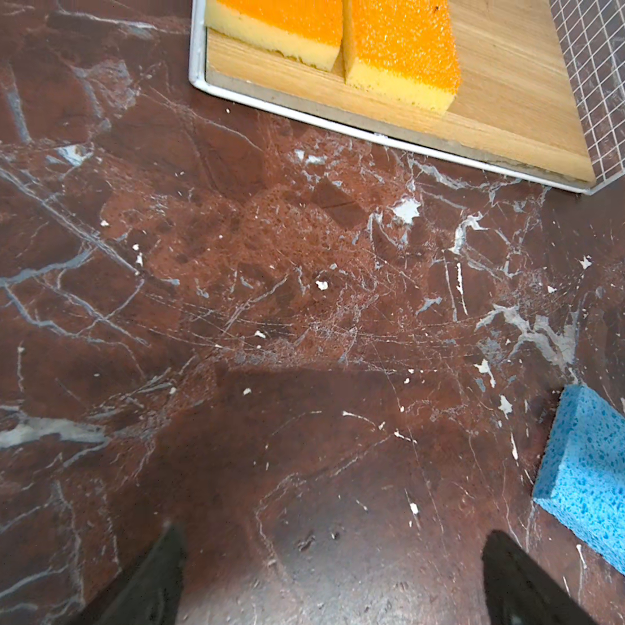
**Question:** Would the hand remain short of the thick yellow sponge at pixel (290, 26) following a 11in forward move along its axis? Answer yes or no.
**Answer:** No.

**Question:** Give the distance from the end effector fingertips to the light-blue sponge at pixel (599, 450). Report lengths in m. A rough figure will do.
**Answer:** Roughly 0.21m.

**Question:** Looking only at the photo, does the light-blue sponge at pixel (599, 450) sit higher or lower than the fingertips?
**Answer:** Higher.

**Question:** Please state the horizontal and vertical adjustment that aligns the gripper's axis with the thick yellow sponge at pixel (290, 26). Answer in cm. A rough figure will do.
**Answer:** 2cm left, 13cm up.

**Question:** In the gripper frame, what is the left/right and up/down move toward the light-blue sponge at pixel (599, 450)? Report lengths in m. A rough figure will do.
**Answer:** 0.16m right, 0.07m down.

